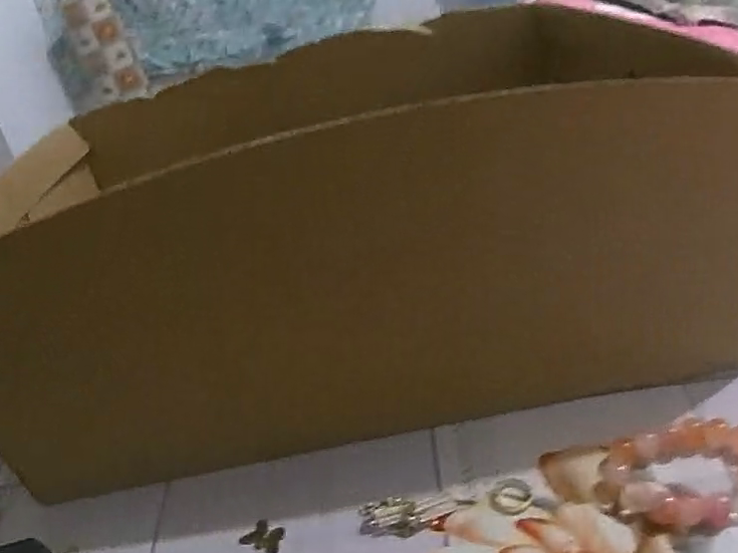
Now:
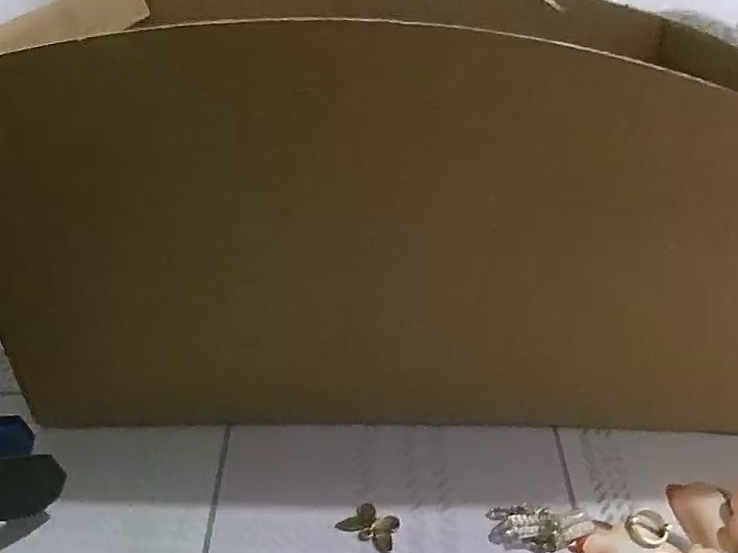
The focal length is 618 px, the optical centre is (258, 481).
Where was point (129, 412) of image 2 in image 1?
[97, 485]
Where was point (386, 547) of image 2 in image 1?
[274, 551]
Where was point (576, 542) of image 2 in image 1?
[438, 521]
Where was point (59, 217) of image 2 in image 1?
[1, 362]
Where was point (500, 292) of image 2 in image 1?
[314, 336]
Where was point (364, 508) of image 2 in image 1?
[260, 524]
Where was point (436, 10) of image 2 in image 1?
[320, 75]
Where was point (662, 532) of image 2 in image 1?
[527, 498]
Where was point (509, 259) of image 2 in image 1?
[306, 310]
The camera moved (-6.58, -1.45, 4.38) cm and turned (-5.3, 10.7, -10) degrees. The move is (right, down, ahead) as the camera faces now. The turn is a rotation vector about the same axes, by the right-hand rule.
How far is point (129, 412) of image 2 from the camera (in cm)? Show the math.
Match in image 1: (97, 485)
Lens distortion: small
Corrected for the turn = (97, 485) rotated by (5.3, -10.7, 10) degrees = (-28, 385)
Shift in x = -28 - 129 = -157 px
Pixels from centre = -28 - 258 = -286 px
Depth = (focal length * move right - pixels from centre * move ahead) / shift = (618 * (-6.58) - (-286) * 4.38) / (-157) = (-4066.44 - (-1252.68)) / (-157) = -2813.76 / (-157) = 17.9 cm
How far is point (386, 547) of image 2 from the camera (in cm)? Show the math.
Match in image 1: (274, 551)
Lens distortion: small
Corrected for the turn = (274, 551) rotated by (5.3, -10.7, 10) degrees = (151, 486)
Shift in x = 151 - 386 = -235 px
Pixels from centre = 151 - 258 = -107 px
Depth = (focal length * move right - pixels from centre * move ahead) / shift = (618 * (-6.58) - (-107) * 4.38) / (-235) = (-4066.44 - (-468.66)) / (-235) = -3597.78 / (-235) = 15.3 cm
